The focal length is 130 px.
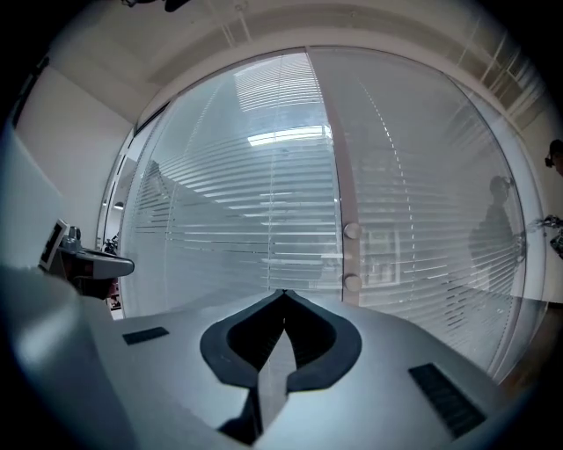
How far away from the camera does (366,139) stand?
0.867 ft

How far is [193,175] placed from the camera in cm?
36.7

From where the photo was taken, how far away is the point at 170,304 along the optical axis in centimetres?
30.3

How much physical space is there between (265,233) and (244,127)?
13.56 inches

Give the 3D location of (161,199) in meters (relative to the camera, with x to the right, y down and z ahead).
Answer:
(-0.458, -0.089, 0.395)

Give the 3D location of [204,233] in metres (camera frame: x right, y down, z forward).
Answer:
(-0.204, 0.026, 0.317)

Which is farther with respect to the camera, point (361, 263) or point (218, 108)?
point (218, 108)

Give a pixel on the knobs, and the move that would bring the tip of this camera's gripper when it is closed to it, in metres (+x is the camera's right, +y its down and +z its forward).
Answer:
(353, 230), offset (0.142, -0.039, 0.130)

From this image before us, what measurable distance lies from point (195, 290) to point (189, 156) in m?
0.450

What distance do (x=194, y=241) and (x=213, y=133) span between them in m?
0.377

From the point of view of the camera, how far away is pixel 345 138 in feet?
0.900

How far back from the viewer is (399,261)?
0.205 metres

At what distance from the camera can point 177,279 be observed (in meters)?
0.316

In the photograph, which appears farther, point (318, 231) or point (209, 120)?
point (209, 120)

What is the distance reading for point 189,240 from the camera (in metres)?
0.326

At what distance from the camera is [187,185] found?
1.198 feet

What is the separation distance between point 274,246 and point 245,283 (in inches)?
4.07
